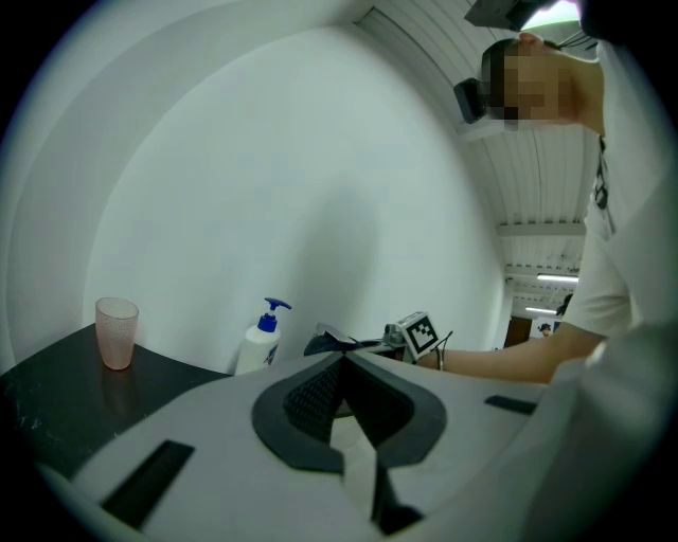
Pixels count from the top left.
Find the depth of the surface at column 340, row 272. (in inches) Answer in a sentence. Seen from the camera, the surface at column 340, row 272 lies at a depth of 16.5 in.
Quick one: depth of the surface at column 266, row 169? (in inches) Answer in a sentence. The distance between the camera and the surface at column 266, row 169 comes out to 12.2 in.
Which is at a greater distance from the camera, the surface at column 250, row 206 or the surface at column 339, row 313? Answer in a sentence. Out of the surface at column 250, row 206 and the surface at column 339, row 313, the one further from the camera is the surface at column 339, row 313.
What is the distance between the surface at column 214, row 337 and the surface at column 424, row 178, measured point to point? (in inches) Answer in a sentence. The distance from the surface at column 214, row 337 to the surface at column 424, row 178 is 35.6 in.
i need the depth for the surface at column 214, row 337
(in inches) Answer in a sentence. The surface at column 214, row 337 sits 10.9 in from the camera.
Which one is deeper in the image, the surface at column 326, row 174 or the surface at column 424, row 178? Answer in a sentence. Of the surface at column 424, row 178 and the surface at column 326, row 174, the more distant from the viewpoint is the surface at column 424, row 178.
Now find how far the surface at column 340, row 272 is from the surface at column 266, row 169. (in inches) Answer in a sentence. Measured in 3D, the distance from the surface at column 266, row 169 to the surface at column 340, row 272 is 12.2 in.
